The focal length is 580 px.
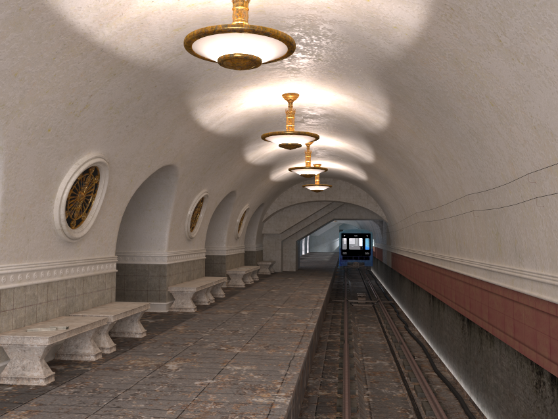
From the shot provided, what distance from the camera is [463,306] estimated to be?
382 inches

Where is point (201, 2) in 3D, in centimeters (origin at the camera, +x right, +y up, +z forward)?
(-80, 212, 594)

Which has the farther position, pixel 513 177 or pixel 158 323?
pixel 158 323

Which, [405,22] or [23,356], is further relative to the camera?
[23,356]

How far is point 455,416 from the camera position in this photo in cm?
855

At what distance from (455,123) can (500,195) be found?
1008mm

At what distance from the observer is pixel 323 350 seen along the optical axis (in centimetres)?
1344

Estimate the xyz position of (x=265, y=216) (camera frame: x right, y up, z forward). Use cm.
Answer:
(-58, -30, 2452)

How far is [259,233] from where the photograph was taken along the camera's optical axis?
2479cm

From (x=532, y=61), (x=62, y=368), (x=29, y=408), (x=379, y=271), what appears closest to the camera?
(x=532, y=61)

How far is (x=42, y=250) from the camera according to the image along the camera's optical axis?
7067 millimetres

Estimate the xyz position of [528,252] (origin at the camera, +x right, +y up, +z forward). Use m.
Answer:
(2.61, -0.45, 6.15)

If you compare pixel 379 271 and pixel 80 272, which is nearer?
pixel 80 272

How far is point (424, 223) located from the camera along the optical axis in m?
13.5

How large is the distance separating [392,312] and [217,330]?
1192 centimetres

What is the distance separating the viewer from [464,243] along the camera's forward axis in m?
9.41

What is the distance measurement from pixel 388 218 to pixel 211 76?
15789 millimetres

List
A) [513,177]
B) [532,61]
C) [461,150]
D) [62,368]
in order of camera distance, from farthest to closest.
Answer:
[461,150] → [62,368] → [513,177] → [532,61]

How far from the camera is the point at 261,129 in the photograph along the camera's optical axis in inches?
492

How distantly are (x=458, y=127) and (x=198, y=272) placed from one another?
9054mm

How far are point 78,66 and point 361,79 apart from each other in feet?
13.0

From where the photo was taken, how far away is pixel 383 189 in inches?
731

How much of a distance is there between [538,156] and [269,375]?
143 inches
